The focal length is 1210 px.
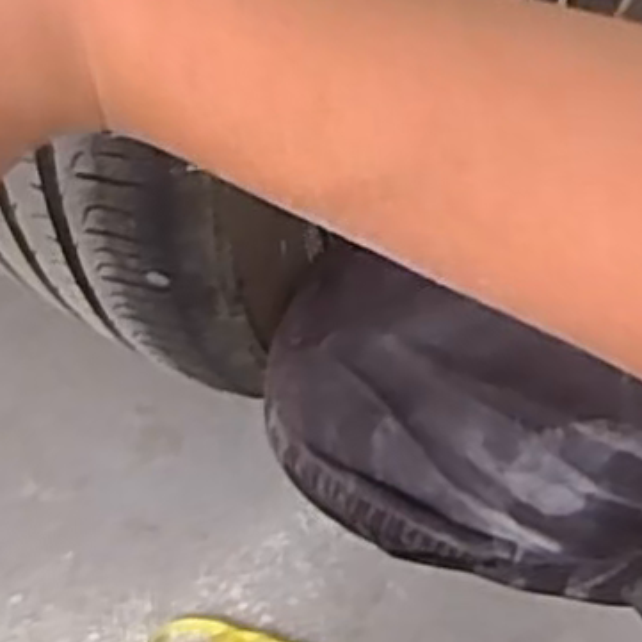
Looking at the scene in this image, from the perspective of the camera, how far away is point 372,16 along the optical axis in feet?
0.771

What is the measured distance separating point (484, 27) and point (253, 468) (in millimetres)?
519

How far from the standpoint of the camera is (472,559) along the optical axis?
1.571 ft

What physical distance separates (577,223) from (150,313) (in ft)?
0.950

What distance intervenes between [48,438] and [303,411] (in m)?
0.300

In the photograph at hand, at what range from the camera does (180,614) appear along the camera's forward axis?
2.190ft

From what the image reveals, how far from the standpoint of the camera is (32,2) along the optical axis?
21.8cm

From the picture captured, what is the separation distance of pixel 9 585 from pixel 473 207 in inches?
19.99

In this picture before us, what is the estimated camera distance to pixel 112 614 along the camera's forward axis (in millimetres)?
665

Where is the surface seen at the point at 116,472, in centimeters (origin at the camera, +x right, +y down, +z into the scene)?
(-12.3, 9.1, 72.5)

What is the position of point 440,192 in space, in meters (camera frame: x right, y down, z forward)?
(0.023, -0.025, 0.237)

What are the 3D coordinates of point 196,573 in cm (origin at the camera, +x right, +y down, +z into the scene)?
(-7.1, 14.4, 68.5)

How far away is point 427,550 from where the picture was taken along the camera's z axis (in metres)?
0.484

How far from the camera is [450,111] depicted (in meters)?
0.232

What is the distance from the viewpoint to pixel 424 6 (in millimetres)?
242

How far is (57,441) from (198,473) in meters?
0.089

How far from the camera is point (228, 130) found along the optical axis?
9.21 inches

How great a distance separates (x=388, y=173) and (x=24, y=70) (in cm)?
7.1
